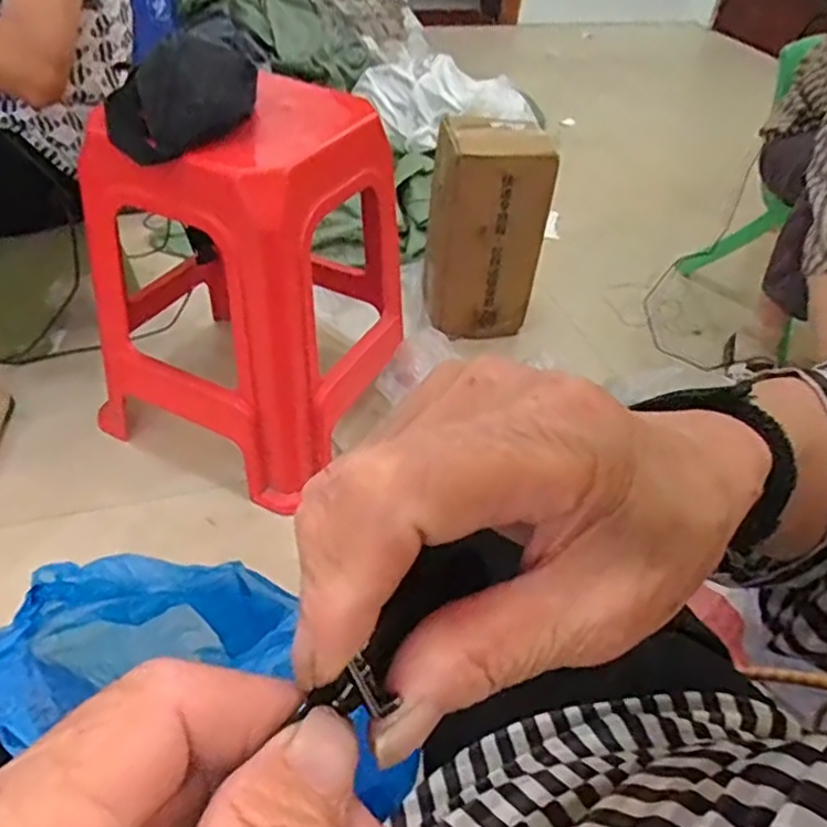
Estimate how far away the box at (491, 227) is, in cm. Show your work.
Edges: (499, 120), (471, 338)
Actual size ≈ 39.9 cm
Apparent size = √((499 − 471)² + (338 − 120)²) = 220 px
Focal length ≈ 710 px
Depth = focal length × actual size ÷ apparent size = 710 × 39.9 ÷ 220 = 128.8 cm
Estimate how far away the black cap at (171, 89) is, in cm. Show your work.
Edges: (128, 157), (238, 48)
Actual size ≈ 18.4 cm
Apparent size = √((238 − 128)² + (157 − 48)²) = 155 px
Depth = focal length × actual size ÷ apparent size = 710 × 18.4 ÷ 155 = 84.3 cm
